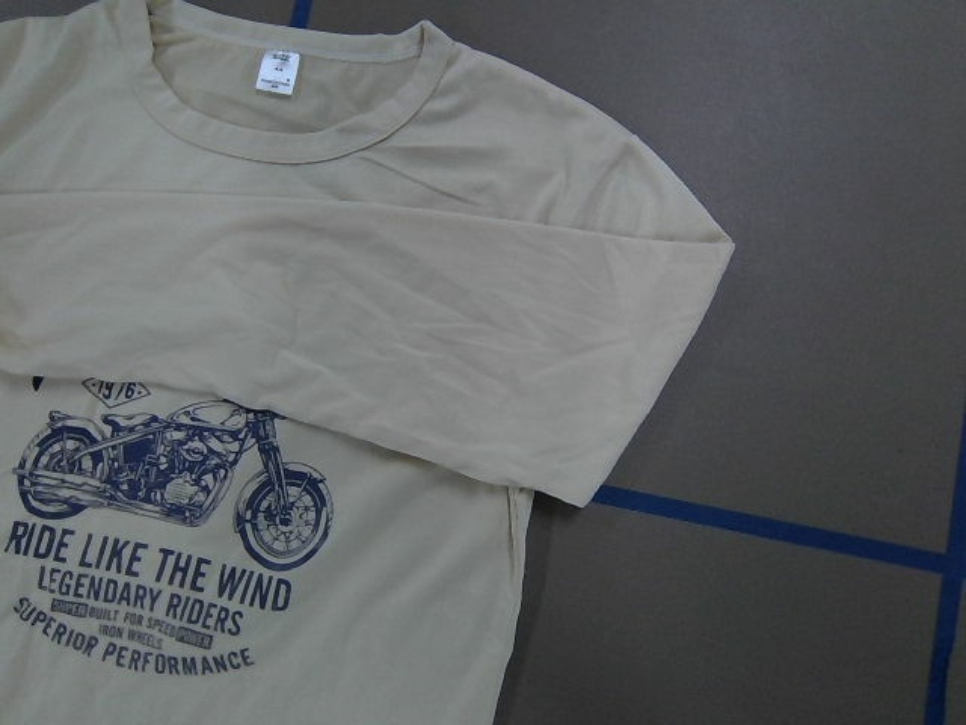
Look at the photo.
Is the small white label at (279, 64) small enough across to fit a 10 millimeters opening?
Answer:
no
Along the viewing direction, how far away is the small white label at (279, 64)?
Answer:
399 millimeters
